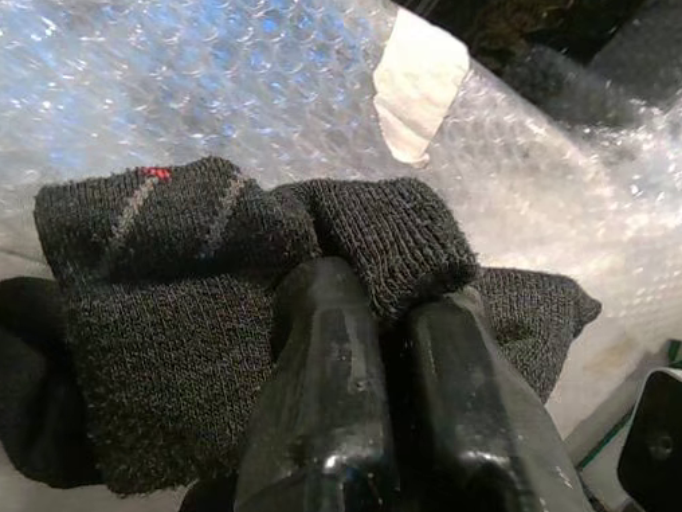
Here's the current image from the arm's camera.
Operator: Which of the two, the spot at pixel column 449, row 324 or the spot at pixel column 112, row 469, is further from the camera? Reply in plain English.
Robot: The spot at pixel column 112, row 469, by depth.
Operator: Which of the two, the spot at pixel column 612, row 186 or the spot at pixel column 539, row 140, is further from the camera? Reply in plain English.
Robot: The spot at pixel column 612, row 186, by depth.
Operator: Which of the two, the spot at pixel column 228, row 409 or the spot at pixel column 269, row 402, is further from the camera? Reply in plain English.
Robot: The spot at pixel column 228, row 409, by depth.
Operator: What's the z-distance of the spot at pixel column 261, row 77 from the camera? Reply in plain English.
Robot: 147 millimetres, roughly.
